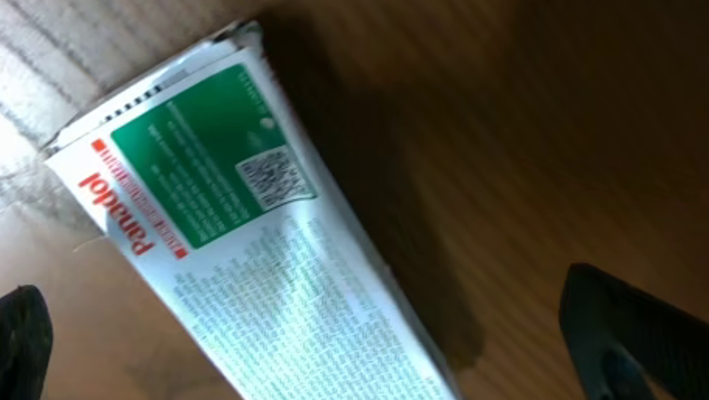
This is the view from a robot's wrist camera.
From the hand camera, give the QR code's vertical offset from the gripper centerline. up 0.018 meters
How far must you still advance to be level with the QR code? 0.025 meters
